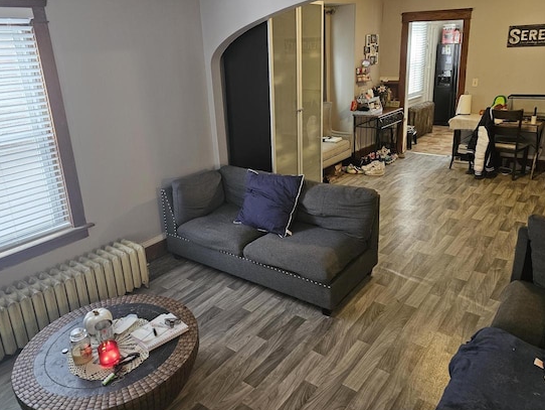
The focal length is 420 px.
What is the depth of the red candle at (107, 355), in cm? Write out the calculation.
Opposite edges: (109, 339), (109, 367)
True size ~ 13.4 cm
Apparent size = 367 - 339 = 28 px
Depth = focal length * true size / apparent size = 420 * 13.4 / 28 = 201.0 cm
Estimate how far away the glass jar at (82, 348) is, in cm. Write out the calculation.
Opposite edges: (77, 327), (83, 364)
True size ~ 18.4 cm
Apparent size = sqrt((83 - 77)**2 + (364 - 327)**2) = 37 px
Depth = focal length * true size / apparent size = 420 * 18.4 / 37 = 208.9 cm
